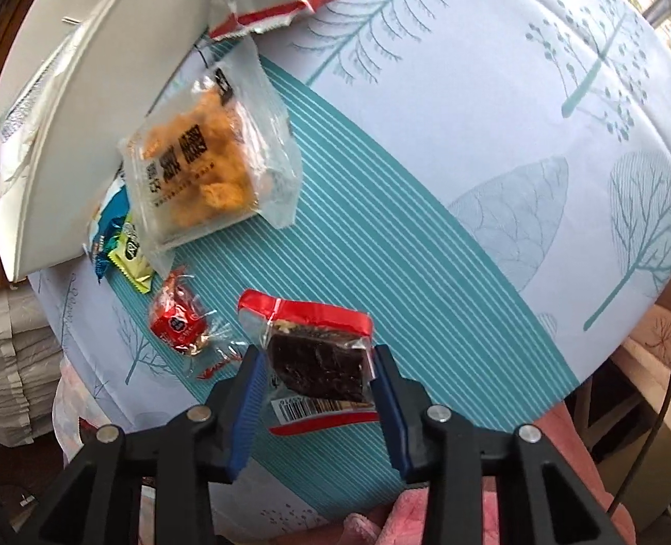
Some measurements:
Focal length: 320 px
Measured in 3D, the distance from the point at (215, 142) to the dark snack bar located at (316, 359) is 105 mm.
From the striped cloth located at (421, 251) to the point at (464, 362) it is 65 mm.
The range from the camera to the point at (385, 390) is 90 mm.
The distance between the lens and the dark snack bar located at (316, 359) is 116 mm.
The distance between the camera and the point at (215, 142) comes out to 128 mm.
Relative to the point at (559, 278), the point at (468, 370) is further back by 23 mm.
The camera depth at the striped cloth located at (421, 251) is 152 mm.
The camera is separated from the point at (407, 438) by 68 mm.
